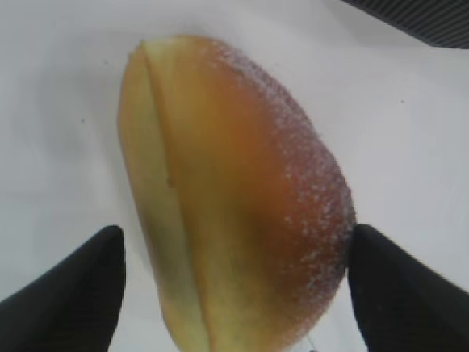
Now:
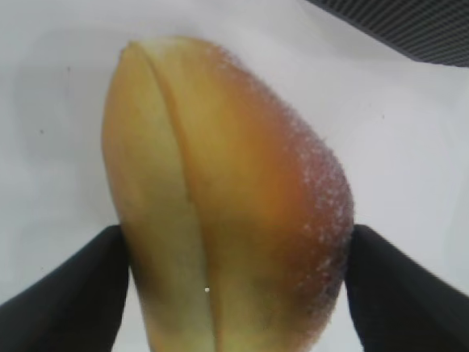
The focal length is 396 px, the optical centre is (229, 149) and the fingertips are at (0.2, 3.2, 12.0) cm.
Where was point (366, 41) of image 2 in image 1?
[384, 28]
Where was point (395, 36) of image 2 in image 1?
[410, 22]
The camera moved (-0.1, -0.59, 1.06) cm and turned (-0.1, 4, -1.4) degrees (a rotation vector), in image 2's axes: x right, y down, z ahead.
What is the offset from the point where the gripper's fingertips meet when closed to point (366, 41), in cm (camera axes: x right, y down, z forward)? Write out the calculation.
Same point in image 1: (384, 28)
Lens distortion: small, but the point shifts too little to triangulate reliably
Depth by eye ≈ 15.5 cm
Right of the camera = (x - centre x) × depth / focal length = (366 - 229) × 15.5 / 396 = 5.4 cm
Down from the camera = (y - centre y) × depth / focal length = (41 - 149) × 15.5 / 396 = -4.2 cm
Offset = (right, down, depth) - fingertips = (5.4, -4.2, 15.5) - (0.2, 3.2, 12.0) = (5.2, -7.4, 3.5) cm
Between the fingers? no
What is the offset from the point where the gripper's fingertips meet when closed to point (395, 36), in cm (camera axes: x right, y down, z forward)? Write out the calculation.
Same point in image 1: (410, 22)
Lens distortion: small
Without the rotation = (410, 22) rotated by (0.1, -4, 1.4) degrees = (381, 29)
Disparity in x = 381 - 395 = -14 px
Pixels from centre = 381 - 229 = 152 px
Depth = (focal length × move right - pixels from centre × move ahead) / disparity = (396 × (-0.1) - 152 × 1.06) / (-14) = (-39.6 - 161.12) / (-14) = -200.72 / (-14) = 14.3 cm
Right of the camera = (x - centre x) × depth / focal length = (395 - 229) × 14.3 / 396 = 6.0 cm
Down from the camera = (y - centre y) × depth / focal length = (36 - 149) × 14.3 / 396 = -4.1 cm
Offset = (right, down, depth) - fingertips = (6.0, -4.1, 14.3) - (0.2, 3.2, 12.0) = (5.8, -7.3, 2.3) cm
Between the fingers? no
